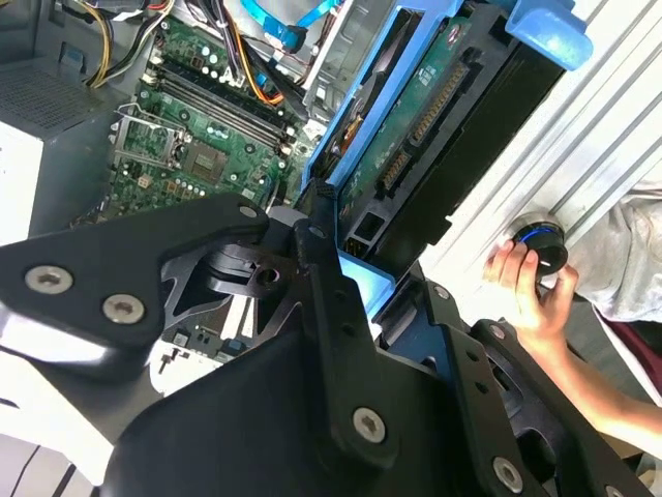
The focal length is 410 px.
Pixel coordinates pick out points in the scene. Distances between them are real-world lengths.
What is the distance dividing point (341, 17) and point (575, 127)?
283 millimetres

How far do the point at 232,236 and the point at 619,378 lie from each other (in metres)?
2.363

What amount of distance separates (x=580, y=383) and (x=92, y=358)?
2.359 ft

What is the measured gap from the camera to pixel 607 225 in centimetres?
72.0

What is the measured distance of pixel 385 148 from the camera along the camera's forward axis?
0.127 m

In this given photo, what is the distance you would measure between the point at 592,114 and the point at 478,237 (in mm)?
181

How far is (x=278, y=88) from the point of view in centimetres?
35.6

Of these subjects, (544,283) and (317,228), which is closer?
(317,228)

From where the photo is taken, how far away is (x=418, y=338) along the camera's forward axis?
0.111 metres

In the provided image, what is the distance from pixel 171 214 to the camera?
93mm

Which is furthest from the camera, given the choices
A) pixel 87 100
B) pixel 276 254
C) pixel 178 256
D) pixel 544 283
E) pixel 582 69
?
pixel 544 283

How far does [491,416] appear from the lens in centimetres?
7.8

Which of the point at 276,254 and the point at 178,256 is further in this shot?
the point at 276,254

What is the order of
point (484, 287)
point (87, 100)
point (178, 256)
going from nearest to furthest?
point (178, 256)
point (87, 100)
point (484, 287)

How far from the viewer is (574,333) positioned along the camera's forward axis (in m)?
1.745

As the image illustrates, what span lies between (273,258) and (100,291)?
47 mm

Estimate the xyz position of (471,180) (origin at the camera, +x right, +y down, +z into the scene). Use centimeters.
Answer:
(4.0, -1.9, 11.5)

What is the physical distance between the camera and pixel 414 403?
0.264 feet

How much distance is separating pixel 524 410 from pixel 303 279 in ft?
0.208

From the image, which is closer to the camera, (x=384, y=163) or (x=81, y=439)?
(x=81, y=439)

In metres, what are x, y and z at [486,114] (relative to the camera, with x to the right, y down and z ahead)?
(0.041, -0.034, 0.106)

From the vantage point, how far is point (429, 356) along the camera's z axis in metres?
0.101

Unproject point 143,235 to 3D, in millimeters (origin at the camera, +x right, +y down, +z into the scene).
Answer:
(-38, -2, 83)
